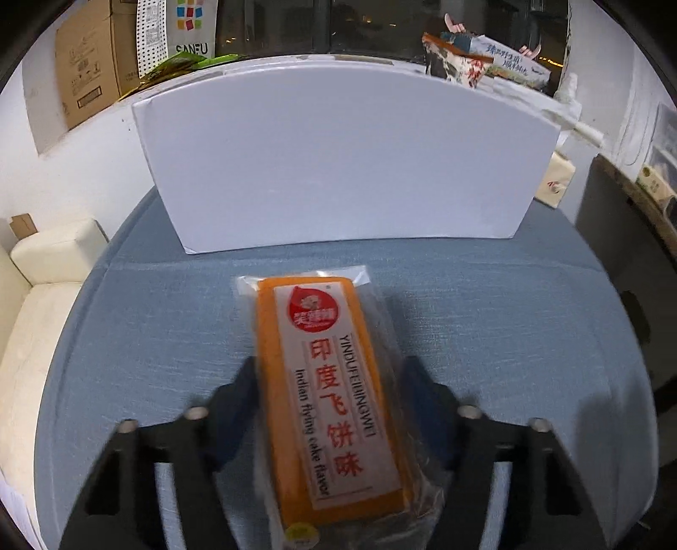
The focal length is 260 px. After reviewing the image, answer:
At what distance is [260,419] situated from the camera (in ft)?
0.335

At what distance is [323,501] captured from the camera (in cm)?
7.5

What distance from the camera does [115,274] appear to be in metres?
0.158

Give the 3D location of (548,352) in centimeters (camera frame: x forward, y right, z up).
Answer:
(12.9, 14.6, -4.1)

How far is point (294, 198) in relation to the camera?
14.9 cm

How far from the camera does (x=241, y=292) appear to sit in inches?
5.95

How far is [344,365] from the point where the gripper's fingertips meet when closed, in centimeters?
2.1

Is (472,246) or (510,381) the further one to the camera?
(472,246)

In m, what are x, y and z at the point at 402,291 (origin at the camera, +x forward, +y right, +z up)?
(0.155, 0.042, 0.001)

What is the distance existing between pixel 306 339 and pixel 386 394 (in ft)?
0.147

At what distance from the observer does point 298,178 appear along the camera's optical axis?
0.453 feet

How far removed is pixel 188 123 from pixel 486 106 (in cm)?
16.4

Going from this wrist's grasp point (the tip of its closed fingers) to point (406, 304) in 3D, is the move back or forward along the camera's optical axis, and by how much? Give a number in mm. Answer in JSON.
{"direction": "forward", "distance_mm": 19}

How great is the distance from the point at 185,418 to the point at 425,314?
132 millimetres

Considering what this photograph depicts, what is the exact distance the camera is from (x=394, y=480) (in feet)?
0.264

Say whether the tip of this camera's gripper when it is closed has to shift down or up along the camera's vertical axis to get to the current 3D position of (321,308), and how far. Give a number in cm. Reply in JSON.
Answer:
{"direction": "up", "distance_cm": 2.7}

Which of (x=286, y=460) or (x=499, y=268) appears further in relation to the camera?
(x=499, y=268)

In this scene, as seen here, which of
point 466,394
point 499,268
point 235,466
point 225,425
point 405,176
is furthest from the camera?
point 499,268

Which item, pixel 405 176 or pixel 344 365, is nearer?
pixel 344 365

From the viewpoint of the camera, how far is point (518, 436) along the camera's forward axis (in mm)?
61

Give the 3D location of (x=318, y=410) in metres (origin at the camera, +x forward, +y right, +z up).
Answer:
(0.098, -0.006, -0.047)

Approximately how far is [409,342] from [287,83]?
14.6 centimetres

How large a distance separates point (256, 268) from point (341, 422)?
10.9 centimetres

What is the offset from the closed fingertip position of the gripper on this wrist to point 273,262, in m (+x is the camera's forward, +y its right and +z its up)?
(0.036, -0.039, 0.055)

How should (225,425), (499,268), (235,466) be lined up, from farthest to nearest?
(499,268), (235,466), (225,425)

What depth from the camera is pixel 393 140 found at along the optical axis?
123 millimetres

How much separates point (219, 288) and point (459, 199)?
0.172 m
